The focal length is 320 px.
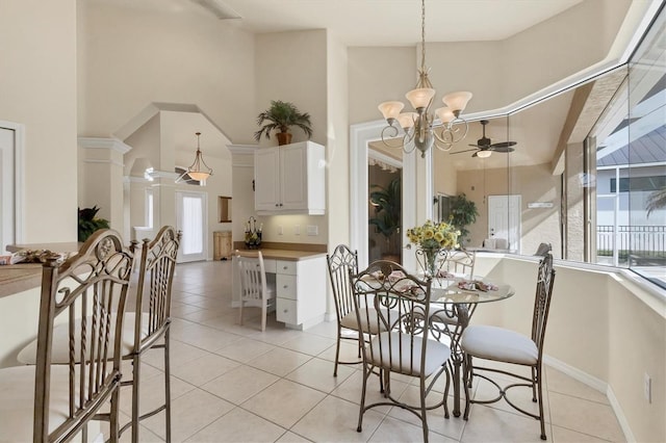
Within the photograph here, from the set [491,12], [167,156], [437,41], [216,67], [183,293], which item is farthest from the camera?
[167,156]

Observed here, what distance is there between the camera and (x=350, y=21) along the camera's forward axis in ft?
12.4

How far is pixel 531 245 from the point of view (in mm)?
3443

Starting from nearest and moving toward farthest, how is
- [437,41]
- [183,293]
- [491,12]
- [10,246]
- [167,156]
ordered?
1. [10,246]
2. [491,12]
3. [437,41]
4. [183,293]
5. [167,156]

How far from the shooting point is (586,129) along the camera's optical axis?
2.93m

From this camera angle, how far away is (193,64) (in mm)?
4480

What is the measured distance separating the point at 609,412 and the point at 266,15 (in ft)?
16.6

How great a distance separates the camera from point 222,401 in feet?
7.54

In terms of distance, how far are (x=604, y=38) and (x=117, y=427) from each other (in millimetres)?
3960

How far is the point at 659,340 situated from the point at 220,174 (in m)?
10.9

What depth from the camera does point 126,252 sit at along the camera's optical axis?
116cm

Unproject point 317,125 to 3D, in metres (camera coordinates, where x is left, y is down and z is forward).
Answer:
(0.20, -1.25, 4.10)

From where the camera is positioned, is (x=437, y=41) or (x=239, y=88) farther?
(x=239, y=88)

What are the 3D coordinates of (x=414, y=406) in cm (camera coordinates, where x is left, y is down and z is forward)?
(-58, 132, 225)

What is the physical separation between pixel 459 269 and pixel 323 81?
2932 millimetres

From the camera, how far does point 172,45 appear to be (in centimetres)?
439

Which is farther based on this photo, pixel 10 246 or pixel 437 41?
pixel 437 41

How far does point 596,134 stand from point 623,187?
0.66 metres

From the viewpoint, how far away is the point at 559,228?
10.5ft

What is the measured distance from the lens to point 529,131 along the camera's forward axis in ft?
11.7

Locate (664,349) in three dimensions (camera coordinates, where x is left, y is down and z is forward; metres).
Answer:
(-1.59, 0.62, 1.52)

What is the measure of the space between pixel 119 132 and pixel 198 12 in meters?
2.02

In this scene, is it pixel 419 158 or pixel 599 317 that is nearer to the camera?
pixel 599 317
